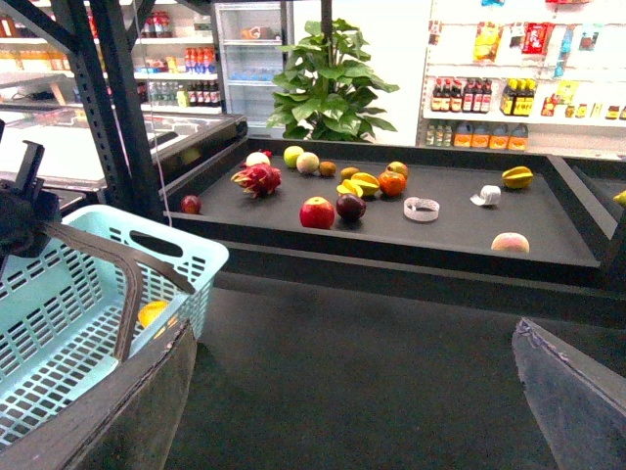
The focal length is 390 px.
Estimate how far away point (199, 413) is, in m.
0.578
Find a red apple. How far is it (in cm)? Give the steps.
Location: (316, 211)
Edge pixels: (299, 212), (334, 212)
Size in pixels = 334 - 299 = 35 px
Real size ~ 9.2 cm
Distance = focal length * real size / size in pixels = 390 * 9.2 / 35 = 102.5 cm
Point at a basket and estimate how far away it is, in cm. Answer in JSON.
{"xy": [62, 298], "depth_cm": 66.1}
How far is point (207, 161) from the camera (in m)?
1.391
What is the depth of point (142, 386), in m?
0.076
